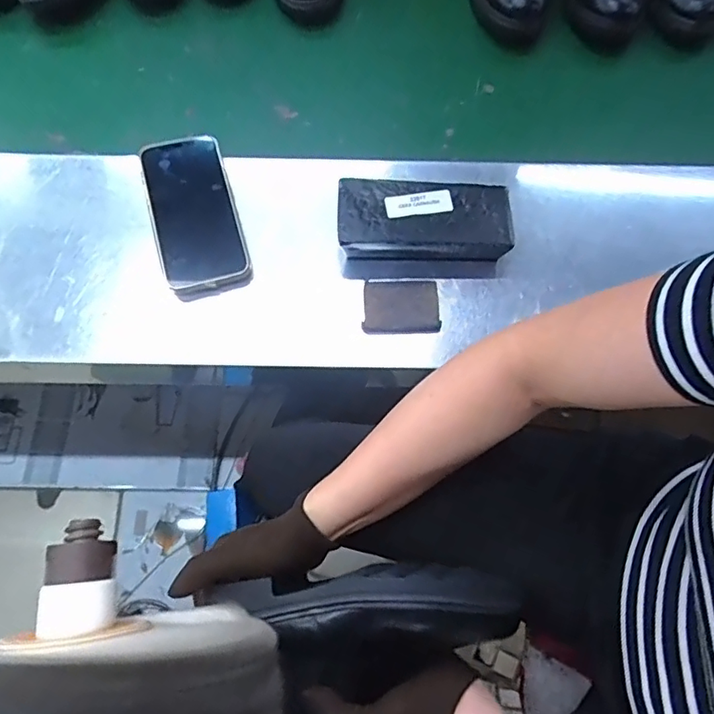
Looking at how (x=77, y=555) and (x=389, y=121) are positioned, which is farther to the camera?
(x=389, y=121)

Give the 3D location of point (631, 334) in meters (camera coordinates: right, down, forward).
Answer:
(0.161, -0.013, 0.308)

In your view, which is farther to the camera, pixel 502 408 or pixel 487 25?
pixel 487 25

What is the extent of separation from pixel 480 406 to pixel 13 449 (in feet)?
3.83

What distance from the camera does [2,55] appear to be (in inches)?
24.67

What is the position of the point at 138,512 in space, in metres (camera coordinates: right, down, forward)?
(-0.472, 0.335, 1.136)

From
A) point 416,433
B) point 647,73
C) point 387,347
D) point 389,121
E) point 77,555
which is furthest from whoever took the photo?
point 647,73

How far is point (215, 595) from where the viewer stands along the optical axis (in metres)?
0.41

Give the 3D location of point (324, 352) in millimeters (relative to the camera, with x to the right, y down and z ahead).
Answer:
(-31, -4, 505)

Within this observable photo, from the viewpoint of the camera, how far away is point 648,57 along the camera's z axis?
698 mm

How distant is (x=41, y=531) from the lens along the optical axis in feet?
3.61

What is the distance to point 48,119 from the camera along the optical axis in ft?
1.97

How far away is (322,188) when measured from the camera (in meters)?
0.55

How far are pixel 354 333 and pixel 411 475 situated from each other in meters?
0.15

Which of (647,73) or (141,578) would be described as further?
(141,578)

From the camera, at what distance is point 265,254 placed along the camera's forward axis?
0.57m

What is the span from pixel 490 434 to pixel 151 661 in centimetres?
26.9

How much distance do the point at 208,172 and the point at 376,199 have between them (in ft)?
0.55

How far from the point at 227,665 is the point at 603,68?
81.3 cm

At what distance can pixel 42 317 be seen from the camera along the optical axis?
0.49 metres

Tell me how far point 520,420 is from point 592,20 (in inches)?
20.18

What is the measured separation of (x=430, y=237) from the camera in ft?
1.58

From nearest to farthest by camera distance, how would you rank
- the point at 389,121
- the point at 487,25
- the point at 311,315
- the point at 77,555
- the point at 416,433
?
the point at 77,555 < the point at 416,433 < the point at 311,315 < the point at 389,121 < the point at 487,25
